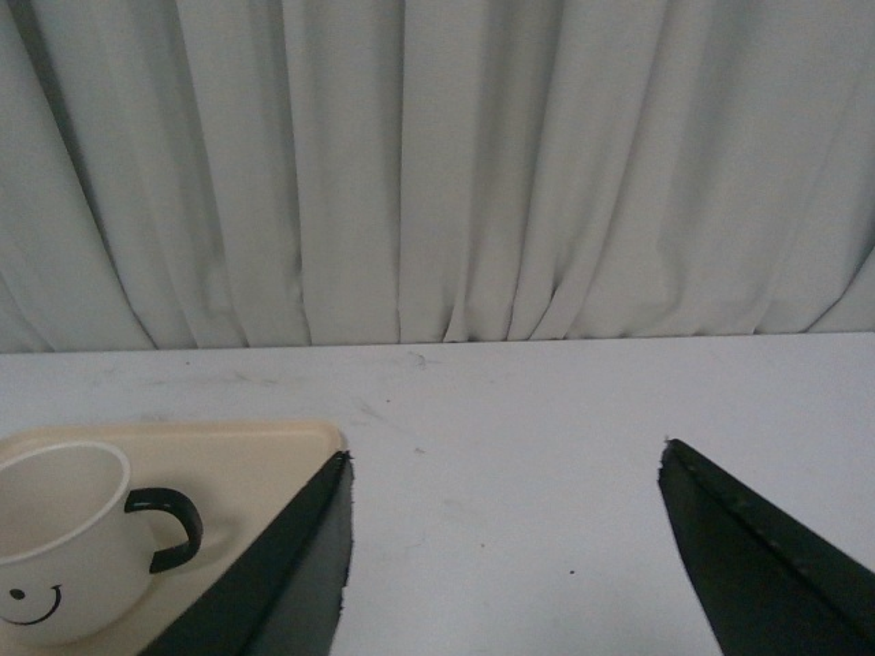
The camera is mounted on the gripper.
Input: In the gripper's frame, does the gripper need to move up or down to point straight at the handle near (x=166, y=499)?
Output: down
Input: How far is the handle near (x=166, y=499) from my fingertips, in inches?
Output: 11.3
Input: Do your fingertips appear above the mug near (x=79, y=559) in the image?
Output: Yes.
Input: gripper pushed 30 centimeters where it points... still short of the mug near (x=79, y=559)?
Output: No.
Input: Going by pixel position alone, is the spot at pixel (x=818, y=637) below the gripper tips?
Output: Yes.
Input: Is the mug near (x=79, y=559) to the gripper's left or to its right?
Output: left
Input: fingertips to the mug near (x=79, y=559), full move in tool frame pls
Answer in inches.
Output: left: 7.9, down: 7.0, forward: 4.4
